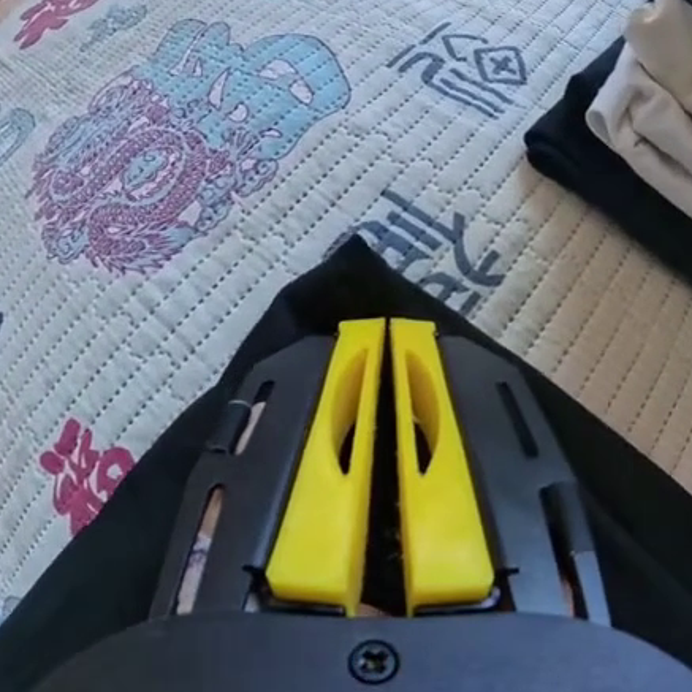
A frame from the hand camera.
farther from camera (point <59, 32> vs point <5, 192>): point <59, 32>
nearest pick (point <605, 254>, point <532, 35>): point <605, 254>
point <160, 87> camera distance (mm): 262
shallower of point <664, 127> and point <323, 117>: point <664, 127>
